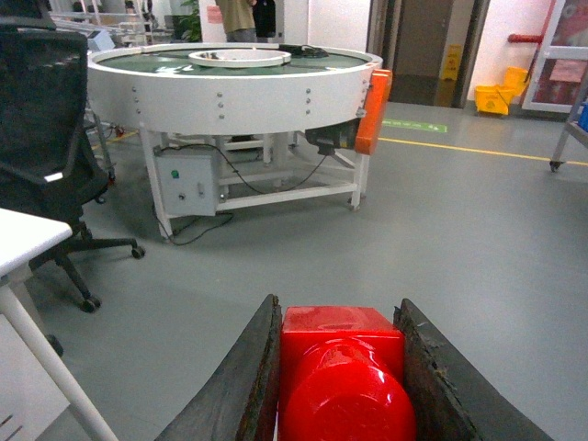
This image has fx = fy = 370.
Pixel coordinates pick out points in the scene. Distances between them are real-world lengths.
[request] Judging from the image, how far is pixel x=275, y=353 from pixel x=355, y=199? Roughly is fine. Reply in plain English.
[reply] Measured in 3D, the distance from pixel x=275, y=353 to pixel x=355, y=199 is 89 inches.
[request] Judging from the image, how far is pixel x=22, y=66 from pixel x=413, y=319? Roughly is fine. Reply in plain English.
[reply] Measured in 3D, the distance from pixel x=22, y=66 to pixel x=413, y=319 is 58 inches.
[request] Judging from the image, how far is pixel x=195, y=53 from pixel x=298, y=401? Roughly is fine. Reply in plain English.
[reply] Measured in 3D, the distance from pixel x=195, y=53 to pixel x=298, y=401 is 99 inches.
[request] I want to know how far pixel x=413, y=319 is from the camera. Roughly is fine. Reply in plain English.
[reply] The camera sees pixel x=413, y=319 at a depth of 3 inches.
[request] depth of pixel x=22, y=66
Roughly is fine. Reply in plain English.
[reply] The image puts pixel x=22, y=66 at a depth of 45 inches.
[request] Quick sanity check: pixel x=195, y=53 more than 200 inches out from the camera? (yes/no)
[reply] No
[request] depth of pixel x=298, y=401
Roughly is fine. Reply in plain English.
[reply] Pixel x=298, y=401 sits 3 inches from the camera.
